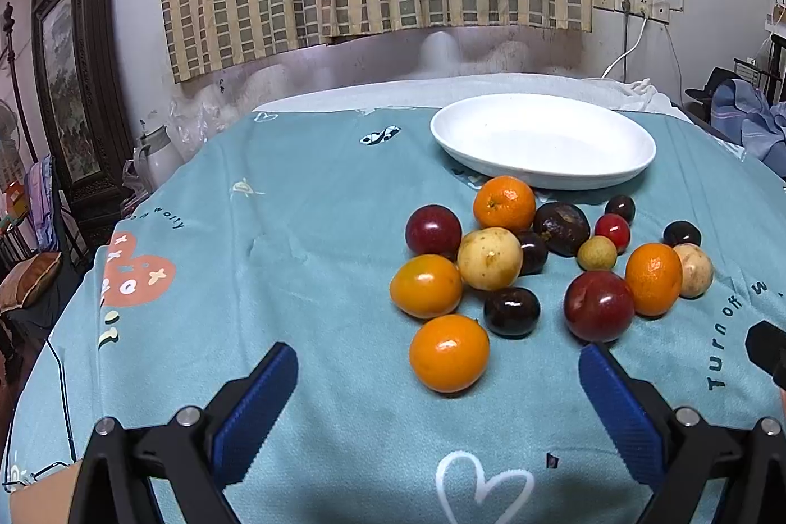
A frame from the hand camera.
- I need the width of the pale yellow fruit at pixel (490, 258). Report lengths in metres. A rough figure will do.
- 0.04 metres
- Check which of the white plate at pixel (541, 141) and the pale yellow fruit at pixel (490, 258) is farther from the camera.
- the white plate
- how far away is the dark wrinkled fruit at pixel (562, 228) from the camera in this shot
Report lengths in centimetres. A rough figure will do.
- 23 centimetres
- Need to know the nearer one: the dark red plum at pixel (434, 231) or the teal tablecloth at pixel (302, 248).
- the dark red plum
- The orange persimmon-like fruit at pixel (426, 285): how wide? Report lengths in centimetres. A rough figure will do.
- 4 centimetres
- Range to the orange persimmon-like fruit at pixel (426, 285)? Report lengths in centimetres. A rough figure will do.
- 19 centimetres
